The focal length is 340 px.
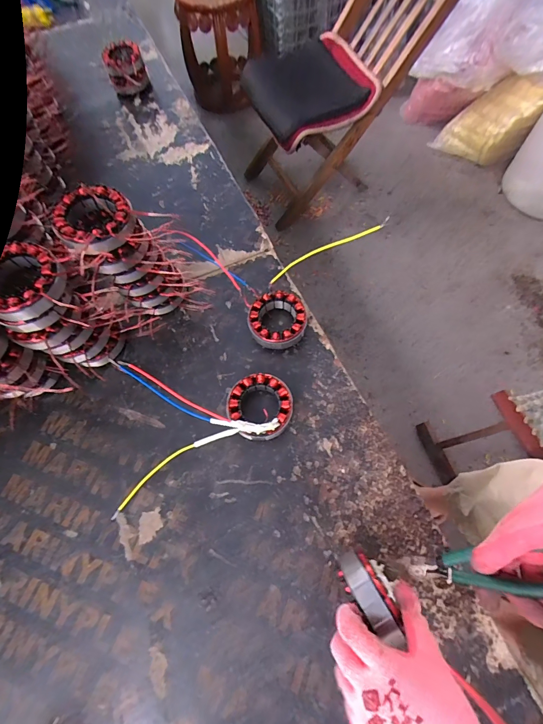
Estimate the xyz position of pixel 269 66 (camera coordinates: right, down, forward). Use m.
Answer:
(-0.005, -0.918, 1.044)

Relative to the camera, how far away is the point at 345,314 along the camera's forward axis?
1160mm

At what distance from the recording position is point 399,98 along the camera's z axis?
5.177ft

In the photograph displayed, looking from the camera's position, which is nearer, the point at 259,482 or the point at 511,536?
the point at 511,536

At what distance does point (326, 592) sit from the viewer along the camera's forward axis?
393mm

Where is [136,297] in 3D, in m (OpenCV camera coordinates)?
(-0.194, -0.093, 0.484)

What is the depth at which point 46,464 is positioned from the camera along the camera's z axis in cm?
46.2

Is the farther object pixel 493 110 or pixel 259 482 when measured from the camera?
pixel 493 110

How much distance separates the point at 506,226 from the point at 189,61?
5.148 ft

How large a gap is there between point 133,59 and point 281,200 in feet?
2.335

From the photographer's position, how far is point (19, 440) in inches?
18.68

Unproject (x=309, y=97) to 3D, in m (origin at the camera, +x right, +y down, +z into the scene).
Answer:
(0.121, -0.835, 1.060)

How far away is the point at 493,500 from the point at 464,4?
1477 mm

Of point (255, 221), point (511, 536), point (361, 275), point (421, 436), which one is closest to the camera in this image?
point (511, 536)

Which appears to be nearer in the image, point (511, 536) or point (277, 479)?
point (511, 536)

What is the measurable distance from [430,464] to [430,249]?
78.5 centimetres

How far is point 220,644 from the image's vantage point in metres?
0.378

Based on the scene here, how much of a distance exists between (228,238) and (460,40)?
4.156 feet

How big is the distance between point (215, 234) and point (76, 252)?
0.917 ft

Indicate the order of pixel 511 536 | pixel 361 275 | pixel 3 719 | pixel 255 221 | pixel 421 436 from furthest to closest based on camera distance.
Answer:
1. pixel 361 275
2. pixel 421 436
3. pixel 255 221
4. pixel 3 719
5. pixel 511 536

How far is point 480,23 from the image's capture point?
3.609 feet

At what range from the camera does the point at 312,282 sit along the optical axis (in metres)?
1.209

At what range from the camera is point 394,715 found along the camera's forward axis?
0.245m
